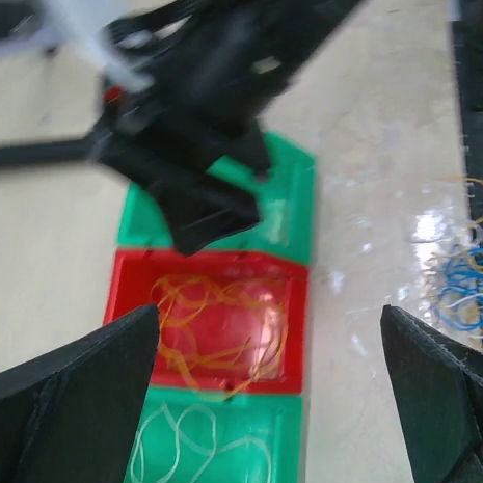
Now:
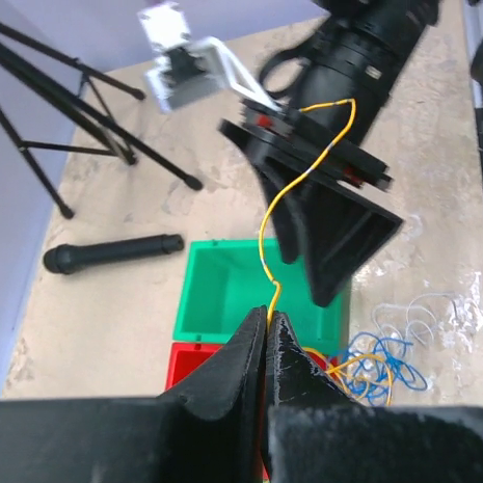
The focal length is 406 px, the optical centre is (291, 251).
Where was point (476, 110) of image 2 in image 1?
[452, 23]
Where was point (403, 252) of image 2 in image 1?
[375, 163]
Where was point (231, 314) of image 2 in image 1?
hidden
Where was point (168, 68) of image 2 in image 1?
moved
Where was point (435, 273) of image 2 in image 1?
[409, 184]
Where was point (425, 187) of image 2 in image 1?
[398, 97]
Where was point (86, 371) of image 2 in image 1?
out of view
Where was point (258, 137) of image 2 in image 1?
moved
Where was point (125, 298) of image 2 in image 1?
[43, 211]
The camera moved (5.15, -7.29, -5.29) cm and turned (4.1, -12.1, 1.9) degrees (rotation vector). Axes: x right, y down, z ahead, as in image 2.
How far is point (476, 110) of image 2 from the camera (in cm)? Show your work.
In image 1: (452, 23)
Lens distortion: small
Without the rotation = (452, 23) rotated by (-4.1, 12.1, -1.9) degrees = (545, 30)
Parallax in y = 30 − 110 = -80 px
Pixels from centre = 30 − 251 = -221 px
Depth = (focal length × move down − pixels from centre × move ahead) ÷ parallax = (406 × (-7.29) − (-221) × (-5.29)) ÷ (-80) = (-2959.74 − 1169.09) ÷ (-80) = -4128.83 ÷ (-80) = 51.6 cm
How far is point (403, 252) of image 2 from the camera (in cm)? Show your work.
In image 1: (375, 163)
Lens distortion: small
Without the rotation = (375, 163) rotated by (-4.1, 12.1, -1.9) degrees = (465, 184)
Parallax in y = 184 − 252 = -68 px
Pixels from centre = 184 − 251 = -67 px
Depth = (focal length × move down − pixels from centre × move ahead) ÷ parallax = (406 × (-7.29) − (-67) × (-5.29)) ÷ (-68) = (-2959.74 − 354.43) ÷ (-68) = -3314.17 ÷ (-68) = 48.7 cm
